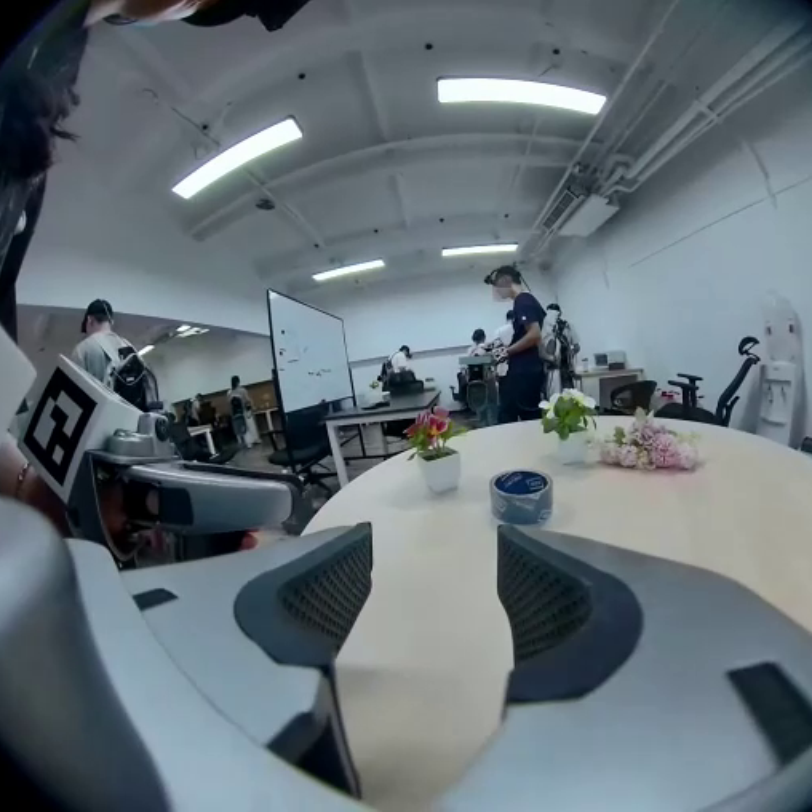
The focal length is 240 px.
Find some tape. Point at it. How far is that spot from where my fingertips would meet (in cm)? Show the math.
Where the fingertips would meet: pixel (415, 521), depth ≈ 10.7 cm
Tape: pixel (521, 497), depth ≈ 30.0 cm
Ahead = object depth - fingertip depth = 30.0 - 10.7 = 19.3 cm
Right of the fingertips ≈ 12.8 cm
Down from the fingertips ≈ 6.7 cm
Straight-line distance = √(ahead² + right² + down²) = √(19.3² + 12.8² + 6.7²) = 24.1 cm
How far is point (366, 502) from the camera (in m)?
0.43
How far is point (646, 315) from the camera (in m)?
2.43
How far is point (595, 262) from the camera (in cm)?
321.2
